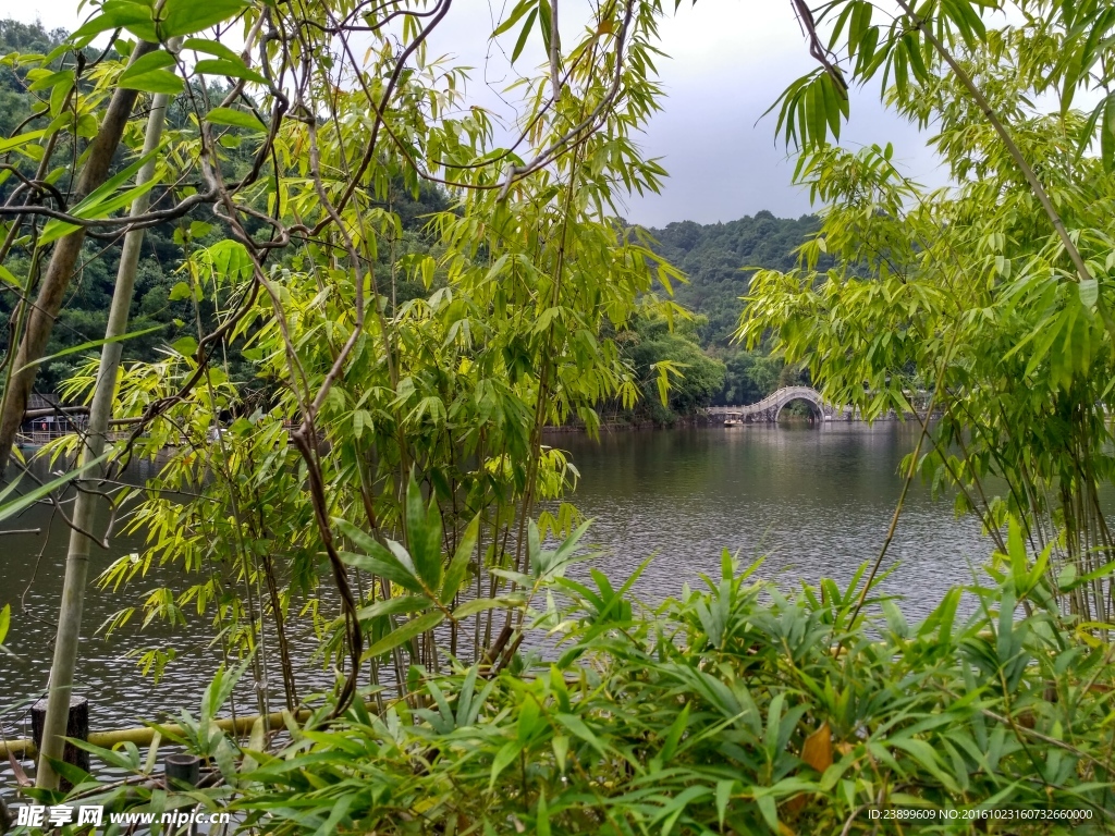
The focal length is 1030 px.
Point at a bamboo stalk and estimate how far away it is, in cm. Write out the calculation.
Pixel: (89, 452)
Opposite edges: (39, 786), (179, 39)
Size in the image = √((179 − 39)² + (786 − 39)²) = 760 px
Physical size ≈ 231.6 cm
Distance = focal length × physical size ÷ size in the image = 1030 × 231.6 ÷ 760 = 313.9 cm
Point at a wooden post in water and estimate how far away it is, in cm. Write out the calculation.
Pixel: (72, 732)
Opposite edges: (45, 698), (87, 772)
Size in the image = √((87 − 45)² + (772 − 698)²) = 85 px
Physical size ≈ 29.1 cm
Distance = focal length × physical size ÷ size in the image = 1030 × 29.1 ÷ 85 = 352.6 cm
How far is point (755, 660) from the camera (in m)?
2.849
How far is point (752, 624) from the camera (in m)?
2.868
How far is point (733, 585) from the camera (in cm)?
289.3
